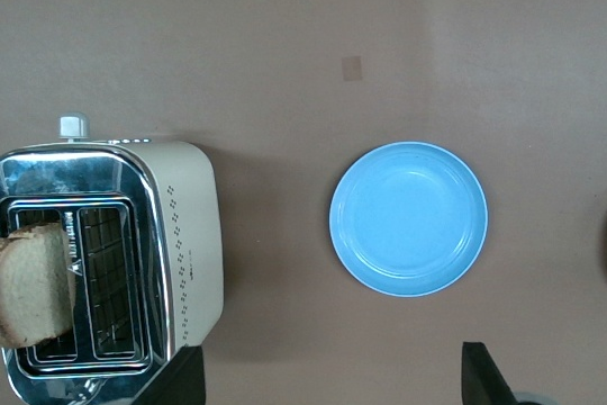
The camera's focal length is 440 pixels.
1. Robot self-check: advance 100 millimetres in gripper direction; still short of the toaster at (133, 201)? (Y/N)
Y
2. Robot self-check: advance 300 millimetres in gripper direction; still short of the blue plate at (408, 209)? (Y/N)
Y
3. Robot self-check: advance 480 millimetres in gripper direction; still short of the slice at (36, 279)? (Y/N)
N
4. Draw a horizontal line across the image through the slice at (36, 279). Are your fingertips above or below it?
below
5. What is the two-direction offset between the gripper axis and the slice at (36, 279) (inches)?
left: 10.5 inches, down: 1.3 inches
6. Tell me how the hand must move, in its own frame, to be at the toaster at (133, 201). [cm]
left: 18.8 centimetres, up: 3.3 centimetres, forward: 21.2 centimetres
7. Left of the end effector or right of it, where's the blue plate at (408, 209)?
right
